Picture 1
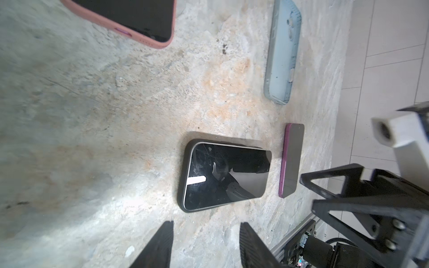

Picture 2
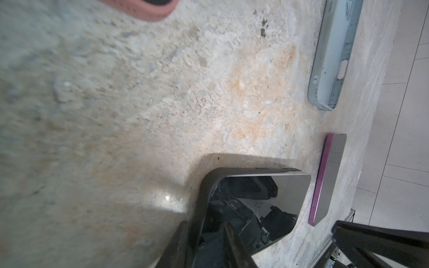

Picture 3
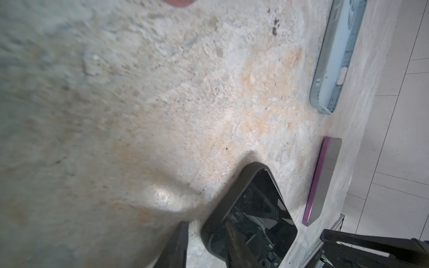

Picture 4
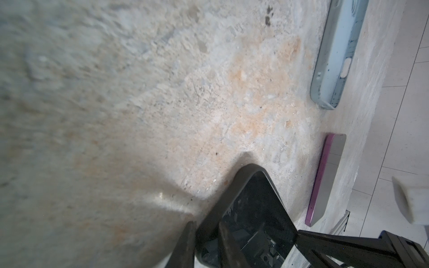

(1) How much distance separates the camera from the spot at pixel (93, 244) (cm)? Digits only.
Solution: 6.4
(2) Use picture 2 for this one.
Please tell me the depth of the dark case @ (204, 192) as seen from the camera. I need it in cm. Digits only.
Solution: 9.3
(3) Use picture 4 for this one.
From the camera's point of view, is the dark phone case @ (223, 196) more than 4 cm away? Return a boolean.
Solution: true
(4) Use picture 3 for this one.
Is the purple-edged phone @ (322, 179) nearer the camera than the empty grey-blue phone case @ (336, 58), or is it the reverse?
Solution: empty grey-blue phone case
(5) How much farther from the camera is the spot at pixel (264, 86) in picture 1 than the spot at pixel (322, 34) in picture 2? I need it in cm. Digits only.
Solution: 7.7
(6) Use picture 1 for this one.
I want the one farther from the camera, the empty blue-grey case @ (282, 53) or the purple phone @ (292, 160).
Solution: purple phone
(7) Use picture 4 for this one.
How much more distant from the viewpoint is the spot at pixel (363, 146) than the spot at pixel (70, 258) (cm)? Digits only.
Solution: 40.1
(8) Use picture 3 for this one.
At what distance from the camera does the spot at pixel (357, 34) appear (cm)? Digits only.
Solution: 19.9
